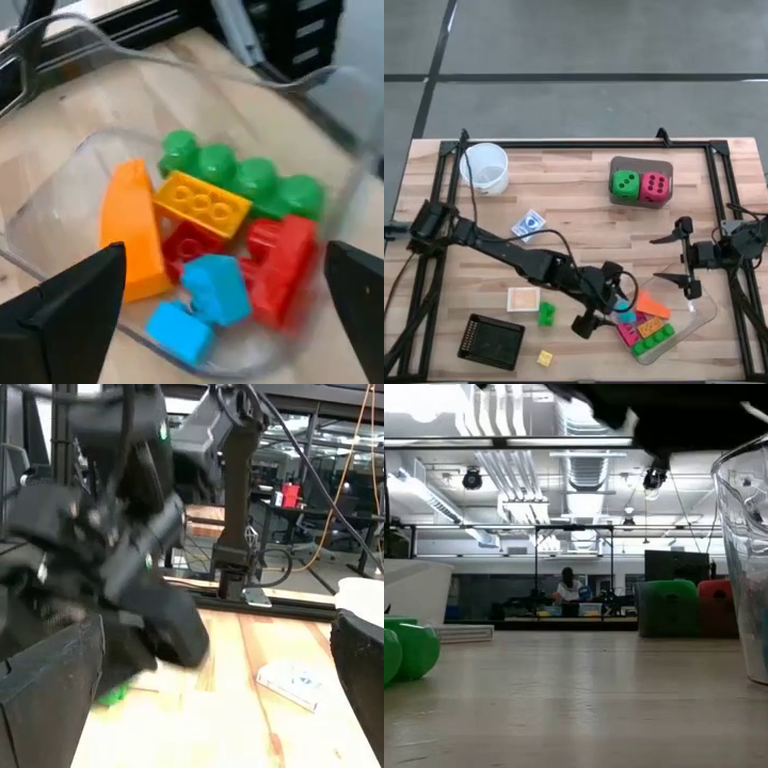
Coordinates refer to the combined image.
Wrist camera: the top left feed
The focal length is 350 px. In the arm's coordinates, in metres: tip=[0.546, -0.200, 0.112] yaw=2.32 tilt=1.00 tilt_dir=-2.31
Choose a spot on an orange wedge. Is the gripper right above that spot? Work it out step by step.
Orange wedge: at (132, 231)
Where the gripper would land: (240, 349)
Offset right in the picture ≈ -0.063 m
Offset up in the picture ≈ 0.066 m
Picture right, in the arm's axes = (cos(yaw), sin(yaw)) = (cos(2.32), sin(2.32)) = (-0.681, 0.732)
Picture up, in the arm's axes = (-sin(yaw), cos(yaw)) = (-0.732, -0.681)
Move = offset right × picture right + offset up × picture up = -0.063 × (-0.681, 0.732) + 0.066 × (-0.732, -0.681) = (-0.005, -0.091) m
Goal = tip + move = (0.546, -0.200) + (-0.005, -0.091) = (0.541, -0.291) m
Distance to move = √((-0.005)² + (-0.091)²) = 0.091 m
Lined up (within 0.02 m)? 0.091 ≥ 0.02, so no
